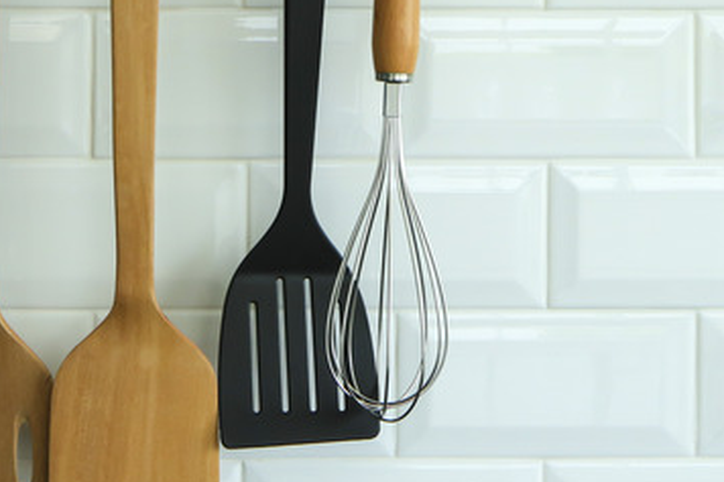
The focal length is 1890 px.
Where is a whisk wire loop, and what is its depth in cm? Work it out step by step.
Location: (426, 308)
Edge pixels: (389, 422), (393, 84)
Size in pixels = sqrt((393 - 389)^2 + (422 - 84)^2) = 338 px
Physical size ≈ 16.9 cm
Distance from the camera = focal length * physical size / size in pixels = 1890 * 16.9 / 338 = 94.5 cm
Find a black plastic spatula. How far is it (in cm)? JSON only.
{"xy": [295, 243], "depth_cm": 93.3}
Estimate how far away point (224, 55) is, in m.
0.954
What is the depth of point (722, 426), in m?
0.964
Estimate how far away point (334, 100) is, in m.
0.956
